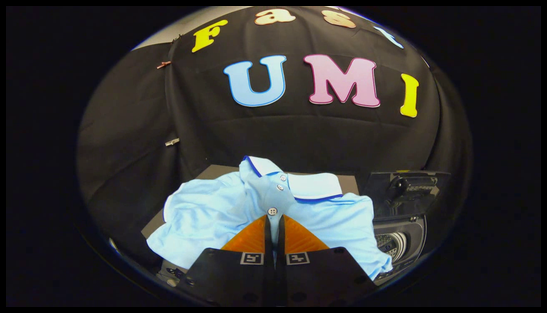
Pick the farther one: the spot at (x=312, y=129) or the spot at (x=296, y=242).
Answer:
the spot at (x=312, y=129)
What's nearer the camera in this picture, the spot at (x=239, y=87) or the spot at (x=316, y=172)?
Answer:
the spot at (x=239, y=87)
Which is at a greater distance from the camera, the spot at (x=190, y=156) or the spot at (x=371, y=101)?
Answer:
the spot at (x=190, y=156)
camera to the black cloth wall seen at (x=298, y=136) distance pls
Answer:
0.715m
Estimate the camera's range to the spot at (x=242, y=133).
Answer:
0.780m
